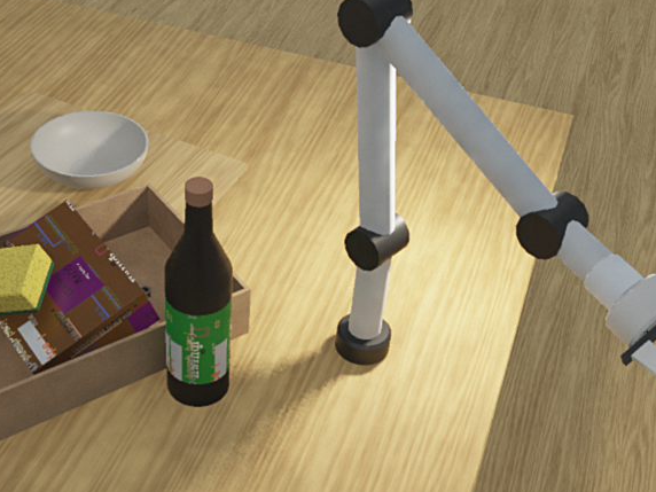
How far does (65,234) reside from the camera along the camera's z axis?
1.32m

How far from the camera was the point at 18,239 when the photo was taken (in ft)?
4.38

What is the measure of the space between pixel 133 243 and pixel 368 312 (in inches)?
14.99

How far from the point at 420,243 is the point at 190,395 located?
449mm

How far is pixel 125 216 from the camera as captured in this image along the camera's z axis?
146.8 centimetres

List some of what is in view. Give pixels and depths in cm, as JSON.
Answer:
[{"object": "bowl", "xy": [90, 149], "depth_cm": 163.5}, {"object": "bottle", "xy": [198, 305], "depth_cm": 115.2}]

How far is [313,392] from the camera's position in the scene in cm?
129.0

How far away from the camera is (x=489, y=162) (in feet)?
3.60

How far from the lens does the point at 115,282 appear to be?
125.4 centimetres

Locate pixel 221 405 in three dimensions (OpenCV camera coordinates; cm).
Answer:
(-12.7, 19.1, 126.2)

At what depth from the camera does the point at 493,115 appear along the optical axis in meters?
1.81

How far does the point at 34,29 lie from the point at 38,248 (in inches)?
32.00

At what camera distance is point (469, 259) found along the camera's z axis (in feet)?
4.96

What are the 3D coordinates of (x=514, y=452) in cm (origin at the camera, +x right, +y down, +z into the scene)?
(38.9, 43.2, 223.1)

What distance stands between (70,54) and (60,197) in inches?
16.72
